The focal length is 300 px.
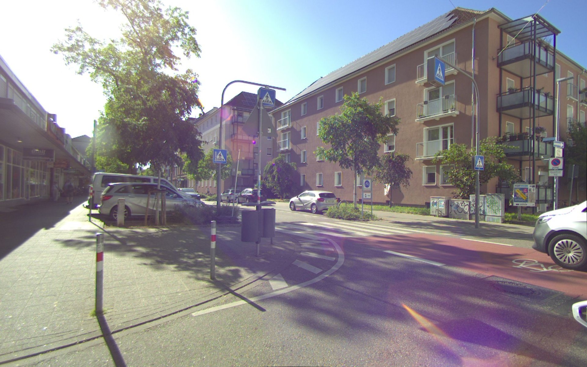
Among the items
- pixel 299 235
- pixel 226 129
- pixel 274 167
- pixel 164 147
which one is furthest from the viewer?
pixel 226 129

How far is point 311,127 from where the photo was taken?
35001mm

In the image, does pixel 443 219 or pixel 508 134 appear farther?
pixel 508 134

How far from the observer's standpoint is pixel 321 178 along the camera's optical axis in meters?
33.3

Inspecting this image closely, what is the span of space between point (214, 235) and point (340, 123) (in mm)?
10588

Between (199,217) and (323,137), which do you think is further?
(323,137)

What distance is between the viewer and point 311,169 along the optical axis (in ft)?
114

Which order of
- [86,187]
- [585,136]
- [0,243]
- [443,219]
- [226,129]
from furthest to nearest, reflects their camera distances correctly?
1. [226,129]
2. [585,136]
3. [443,219]
4. [86,187]
5. [0,243]

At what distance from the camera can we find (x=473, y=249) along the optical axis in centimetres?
757

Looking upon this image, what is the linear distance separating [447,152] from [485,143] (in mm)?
1909

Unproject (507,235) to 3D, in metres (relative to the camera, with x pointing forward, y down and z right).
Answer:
(10.53, 1.68, 7.43)

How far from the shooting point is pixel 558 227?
608 centimetres

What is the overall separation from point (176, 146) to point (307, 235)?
6.07m

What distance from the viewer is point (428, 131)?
23.1 m

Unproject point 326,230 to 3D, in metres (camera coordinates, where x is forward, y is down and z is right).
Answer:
(10.08, 1.45, 1.04)

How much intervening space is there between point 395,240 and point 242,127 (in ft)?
17.0

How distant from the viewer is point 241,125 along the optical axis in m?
6.28

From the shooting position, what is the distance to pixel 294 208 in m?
21.7

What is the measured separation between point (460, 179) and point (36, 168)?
30.1 meters

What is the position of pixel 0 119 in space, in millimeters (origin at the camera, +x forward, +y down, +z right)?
(11067, -2336, -10843)

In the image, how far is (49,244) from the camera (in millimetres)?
6645

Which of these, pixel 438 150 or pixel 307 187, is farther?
pixel 307 187

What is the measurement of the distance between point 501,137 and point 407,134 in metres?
6.41
